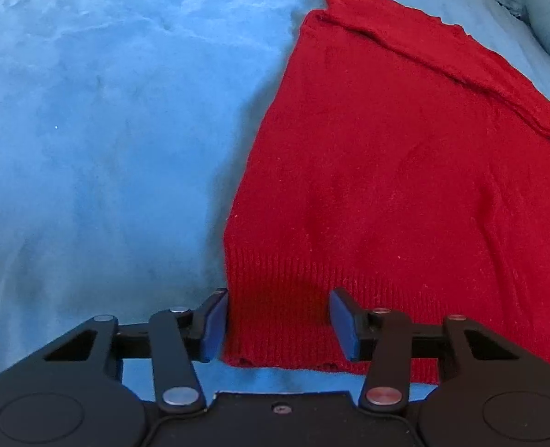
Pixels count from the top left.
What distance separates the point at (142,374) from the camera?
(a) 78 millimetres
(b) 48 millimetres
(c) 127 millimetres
(c)
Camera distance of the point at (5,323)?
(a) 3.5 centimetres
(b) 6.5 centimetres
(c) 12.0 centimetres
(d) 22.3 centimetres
(c)
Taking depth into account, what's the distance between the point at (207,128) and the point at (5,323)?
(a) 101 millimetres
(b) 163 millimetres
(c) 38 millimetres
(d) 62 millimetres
(b)
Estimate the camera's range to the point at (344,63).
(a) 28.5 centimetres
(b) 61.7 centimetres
(a)
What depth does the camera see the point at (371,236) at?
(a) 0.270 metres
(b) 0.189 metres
(b)
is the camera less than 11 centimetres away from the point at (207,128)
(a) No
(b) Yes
(a)
